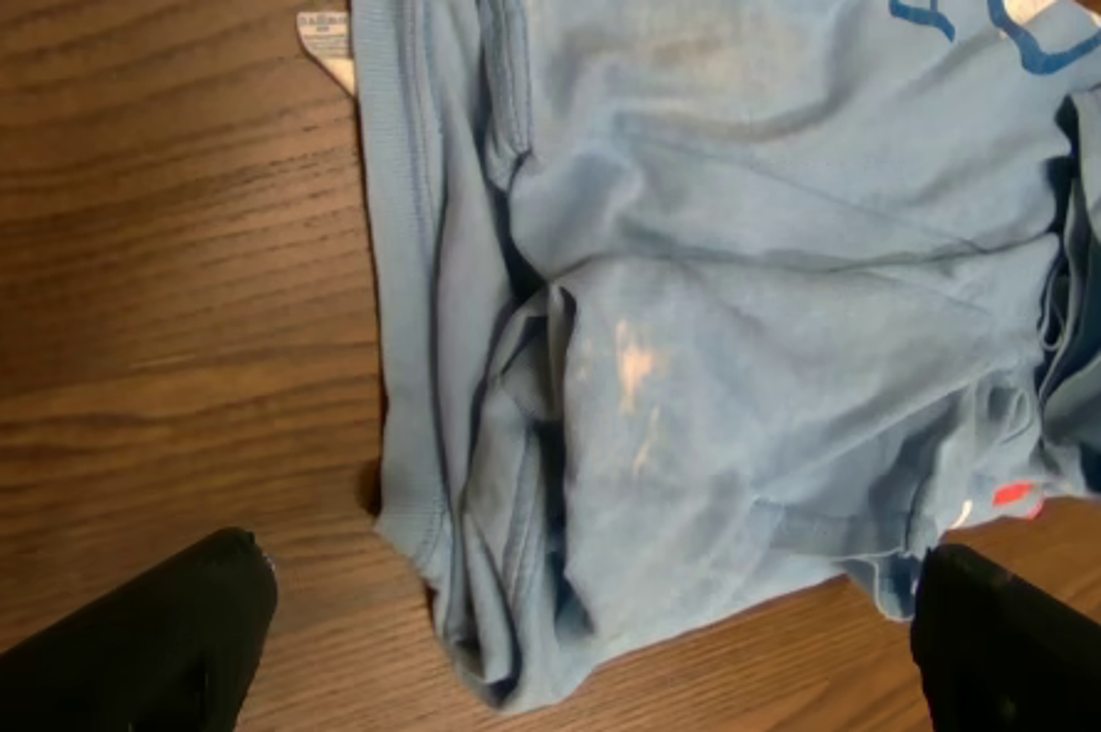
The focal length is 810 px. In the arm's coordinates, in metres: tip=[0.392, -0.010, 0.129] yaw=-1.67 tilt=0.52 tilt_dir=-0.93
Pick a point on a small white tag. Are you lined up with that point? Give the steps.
Small white tag: pixel (320, 25)
Where the gripper would land: (397, 355)
Error right in the picture: about -0.018 m
Error up in the picture: about 0.087 m
Picture right, in the arm's axes = (cos(yaw), sin(yaw)) = (cos(-1.67), sin(-1.67)) = (-0.099, -0.995)
Picture up, in the arm's axes = (-sin(yaw), cos(yaw)) = (0.995, -0.099)
Move = error right * picture right + error up * picture up = -0.018 * (-0.099, -0.995) + 0.087 * (0.995, -0.099) = (0.088, 0.009) m
New position = tip + move = (0.392, -0.010) + (0.088, 0.009) = (0.480, -0.001) m
Distance to move = sqrt(0.088^2 + 0.009^2) = 0.088 m
Lined up (within 0.02 m)? 0.088 >= 0.02, so no
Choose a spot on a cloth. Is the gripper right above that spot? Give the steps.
Cloth: pixel (825, 204)
Where the gripper would land: (397, 355)
Error right in the picture: about 0.139 m
Error up in the picture: about 0.042 m
Picture right, in the arm's axes = (cos(yaw), sin(yaw)) = (cos(-1.67), sin(-1.67)) = (-0.099, -0.995)
Picture up, in the arm's axes = (-sin(yaw), cos(yaw)) = (0.995, -0.099)
Move = error right * picture right + error up * picture up = 0.139 * (-0.099, -0.995) + 0.042 * (0.995, -0.099) = (0.028, -0.142) m
New position = tip + move = (0.392, -0.010) + (0.028, -0.142) = (0.420, -0.152) m
Distance to move = sqrt(0.028^2 + (-0.142)^2) = 0.145 m
Lined up (within 0.02 m)? 0.145 >= 0.02, so no
